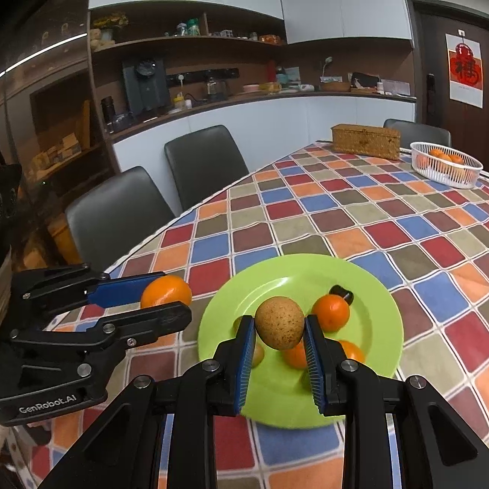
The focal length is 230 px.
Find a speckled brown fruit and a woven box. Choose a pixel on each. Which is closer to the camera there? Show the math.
Speckled brown fruit: pixel (278, 316), depth ≈ 11.2 cm
Woven box: pixel (350, 138), depth ≈ 72.8 cm
Depths: 11.2 < 72.8
Closer to the camera: speckled brown fruit
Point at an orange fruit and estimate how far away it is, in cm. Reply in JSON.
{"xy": [166, 289], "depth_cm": 12.8}
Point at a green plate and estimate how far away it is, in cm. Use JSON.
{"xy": [278, 400], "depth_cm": 17.9}
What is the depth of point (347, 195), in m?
0.493
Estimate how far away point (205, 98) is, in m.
1.262
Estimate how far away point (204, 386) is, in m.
0.065
